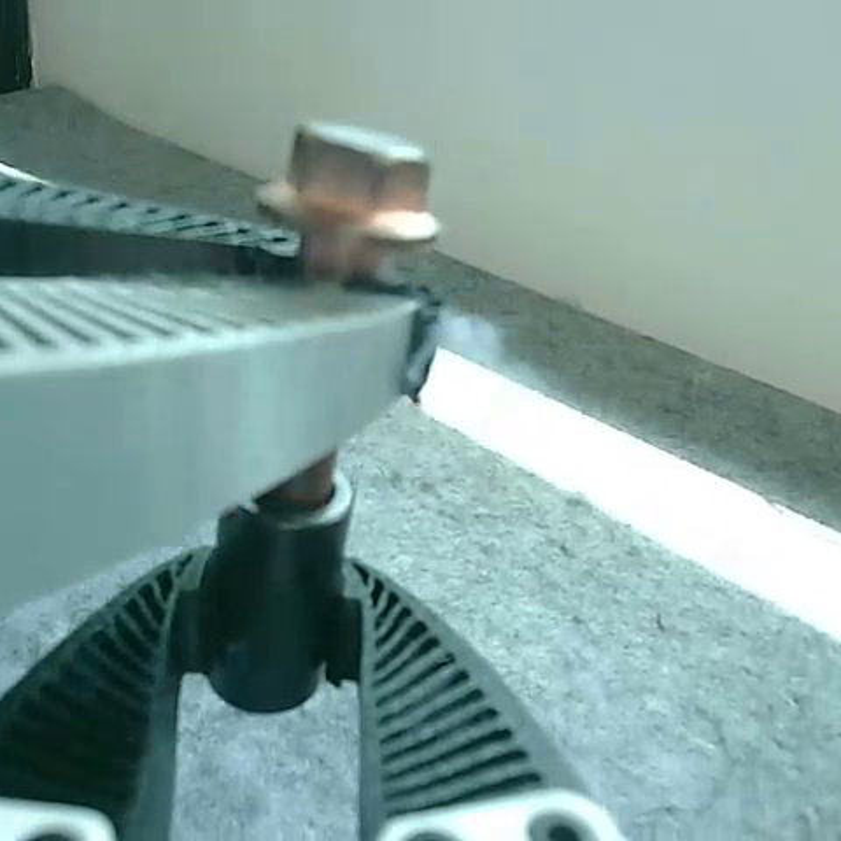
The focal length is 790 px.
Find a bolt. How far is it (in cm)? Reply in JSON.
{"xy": [354, 184], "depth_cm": 8.9}
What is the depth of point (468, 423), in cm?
37.5
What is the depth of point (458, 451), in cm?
35.5
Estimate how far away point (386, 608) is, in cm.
11.2
